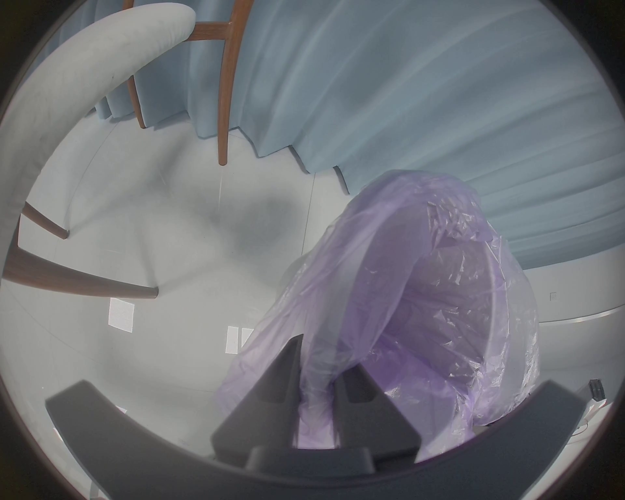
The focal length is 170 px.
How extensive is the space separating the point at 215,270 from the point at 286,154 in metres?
0.47

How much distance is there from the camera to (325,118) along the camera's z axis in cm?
40.6

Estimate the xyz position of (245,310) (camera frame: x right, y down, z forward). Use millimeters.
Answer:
(-176, 156, 414)

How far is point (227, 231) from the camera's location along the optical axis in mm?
435

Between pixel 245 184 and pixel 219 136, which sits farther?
pixel 245 184

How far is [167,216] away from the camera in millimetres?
353

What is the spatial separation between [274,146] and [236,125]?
0.509ft

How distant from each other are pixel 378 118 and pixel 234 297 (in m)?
0.61

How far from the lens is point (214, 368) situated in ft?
1.06

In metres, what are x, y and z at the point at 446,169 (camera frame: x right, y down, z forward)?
(0.439, -0.268, 0.431)

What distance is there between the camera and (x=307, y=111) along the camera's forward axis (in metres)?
0.40

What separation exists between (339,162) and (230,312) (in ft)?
2.01

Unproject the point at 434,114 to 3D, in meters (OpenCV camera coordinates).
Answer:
(0.303, -0.337, 0.288)

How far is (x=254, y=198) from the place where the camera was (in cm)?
49.0

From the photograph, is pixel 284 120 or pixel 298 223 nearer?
pixel 284 120

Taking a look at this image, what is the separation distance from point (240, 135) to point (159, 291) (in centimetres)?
54.5

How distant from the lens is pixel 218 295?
390mm

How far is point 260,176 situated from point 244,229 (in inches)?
7.36

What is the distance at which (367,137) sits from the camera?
45.7 centimetres

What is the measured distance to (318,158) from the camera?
1.676ft

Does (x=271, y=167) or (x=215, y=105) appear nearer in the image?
(x=215, y=105)
